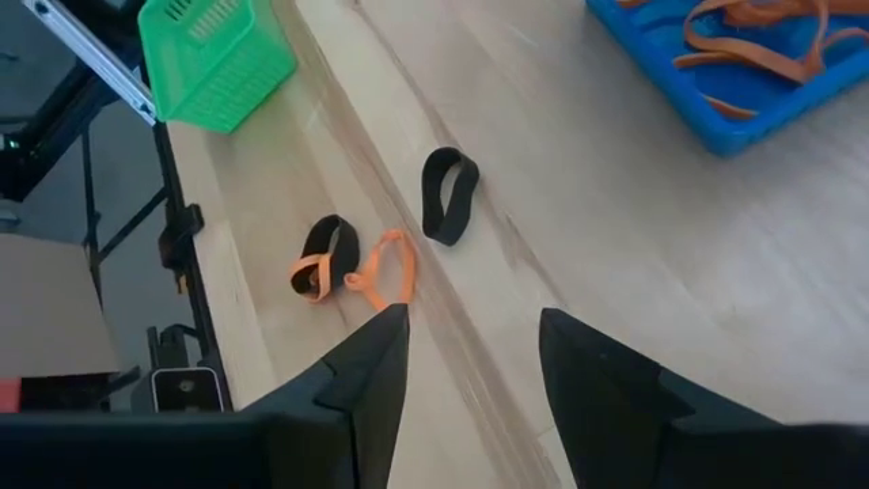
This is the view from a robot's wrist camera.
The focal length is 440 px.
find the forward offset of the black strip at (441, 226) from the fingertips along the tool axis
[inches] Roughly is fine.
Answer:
I'd say 5 in.
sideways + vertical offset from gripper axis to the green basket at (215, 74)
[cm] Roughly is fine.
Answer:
Move the gripper 17 cm to the left and 6 cm up.
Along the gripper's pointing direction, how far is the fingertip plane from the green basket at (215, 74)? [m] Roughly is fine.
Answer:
0.25 m from the fingertips.
